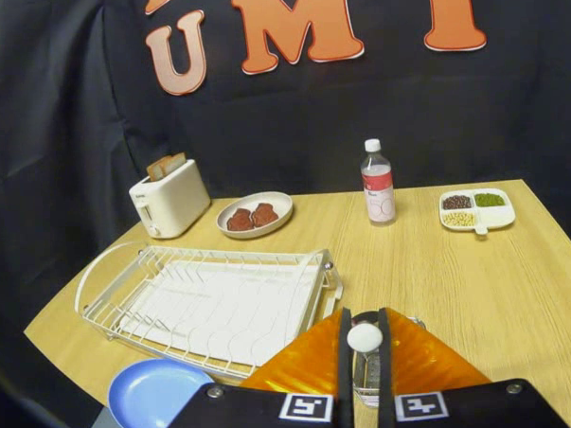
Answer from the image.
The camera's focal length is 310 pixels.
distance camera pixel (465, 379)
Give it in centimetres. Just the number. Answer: 7.5
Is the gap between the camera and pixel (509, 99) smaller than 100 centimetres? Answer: yep
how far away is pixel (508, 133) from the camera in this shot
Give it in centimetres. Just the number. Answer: 57.4
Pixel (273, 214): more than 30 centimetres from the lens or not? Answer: yep
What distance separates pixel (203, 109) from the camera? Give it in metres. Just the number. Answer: 0.890
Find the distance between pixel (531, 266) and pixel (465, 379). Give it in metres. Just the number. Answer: 0.428
